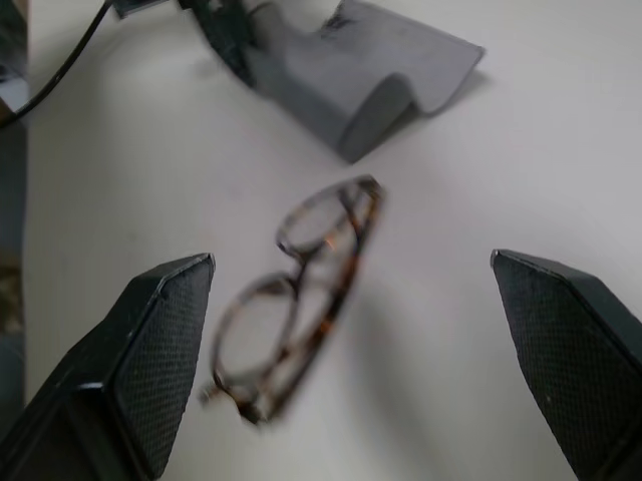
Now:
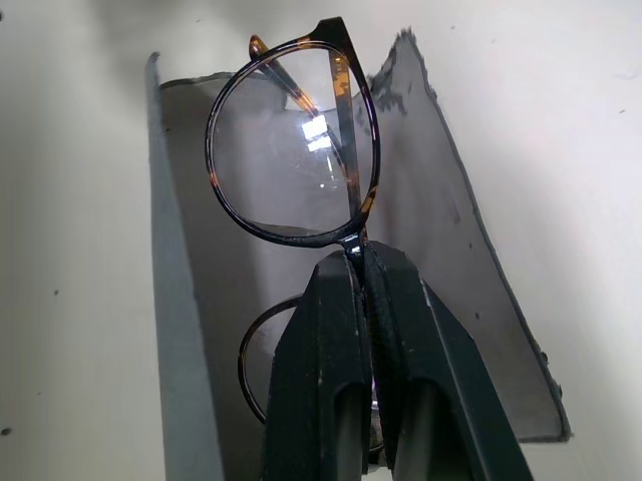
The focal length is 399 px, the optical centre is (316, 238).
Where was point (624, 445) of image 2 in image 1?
[463, 138]
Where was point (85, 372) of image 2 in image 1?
[153, 209]
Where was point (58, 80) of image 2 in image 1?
[92, 107]
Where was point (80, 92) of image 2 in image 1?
[106, 107]
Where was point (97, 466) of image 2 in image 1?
[173, 240]
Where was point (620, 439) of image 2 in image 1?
[461, 137]
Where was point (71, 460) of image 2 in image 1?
[158, 243]
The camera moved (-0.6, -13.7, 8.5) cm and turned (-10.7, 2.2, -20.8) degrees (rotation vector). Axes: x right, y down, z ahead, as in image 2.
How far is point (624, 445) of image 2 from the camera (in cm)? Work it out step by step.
Match in image 1: (463, 138)
Lens distortion: small
With the camera's turn undone = (463, 138) rotated by (10.7, -2.2, 20.8) degrees = (494, 118)
Shift in y = 118 - 445 = -327 px
Pixels from centre = 118 - 238 = -120 px
Depth = (focal length · move down - pixels from centre · move ahead) / shift = (399 · (-13.7) - (-120) · 8.5) / (-327) = (-5466.3 - (-1020)) / (-327) = -4446.3 / (-327) = 13.6 cm
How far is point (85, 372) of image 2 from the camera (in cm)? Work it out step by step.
Match in image 1: (153, 209)
Lens distortion: small
With the camera's turn undone = (153, 209) rotated by (10.7, -2.2, 20.8) degrees = (163, 69)
Shift in y = 69 - 372 = -303 px
Pixels from centre = 69 - 238 = -169 px
Depth = (focal length · move down - pixels from centre · move ahead) / shift = (399 · (-13.7) - (-169) · 8.5) / (-303) = (-5466.3 - (-1436.5)) / (-303) = -4029.8 / (-303) = 13.3 cm
